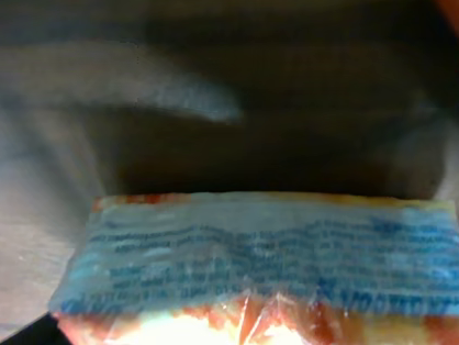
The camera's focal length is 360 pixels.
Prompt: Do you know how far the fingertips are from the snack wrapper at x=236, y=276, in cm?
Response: 3.8 centimeters

